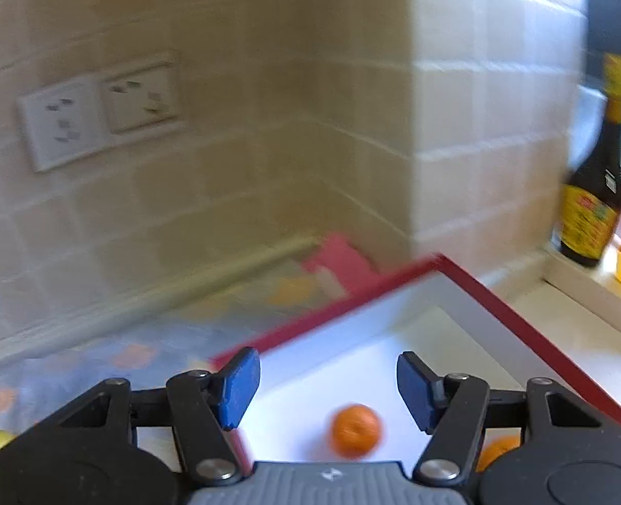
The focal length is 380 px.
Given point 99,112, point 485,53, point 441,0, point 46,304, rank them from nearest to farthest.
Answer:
point 441,0 → point 485,53 → point 99,112 → point 46,304

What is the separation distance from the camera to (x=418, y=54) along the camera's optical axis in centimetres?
24.6

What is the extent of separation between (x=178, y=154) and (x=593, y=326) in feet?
1.728

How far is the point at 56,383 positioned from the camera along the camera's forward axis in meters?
0.344

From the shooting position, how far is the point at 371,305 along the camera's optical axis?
32.2cm

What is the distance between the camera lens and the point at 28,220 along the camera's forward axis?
1.110ft

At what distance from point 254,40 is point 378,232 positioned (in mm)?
248

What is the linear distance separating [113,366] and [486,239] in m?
0.425

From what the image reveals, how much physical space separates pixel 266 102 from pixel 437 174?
0.700ft

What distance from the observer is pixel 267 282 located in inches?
17.89

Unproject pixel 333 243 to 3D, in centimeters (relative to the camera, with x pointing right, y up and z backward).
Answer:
(2.8, 1.1, -46.4)

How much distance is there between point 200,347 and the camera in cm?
38.1

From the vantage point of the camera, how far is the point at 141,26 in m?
0.309

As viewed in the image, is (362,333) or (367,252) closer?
(362,333)

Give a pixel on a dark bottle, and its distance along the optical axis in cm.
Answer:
(594, 189), 35.2 cm

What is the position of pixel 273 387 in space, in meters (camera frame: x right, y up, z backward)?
(-0.032, -0.115, -0.314)

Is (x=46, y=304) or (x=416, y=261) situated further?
(x=46, y=304)

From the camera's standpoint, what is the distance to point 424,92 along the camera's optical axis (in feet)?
0.863
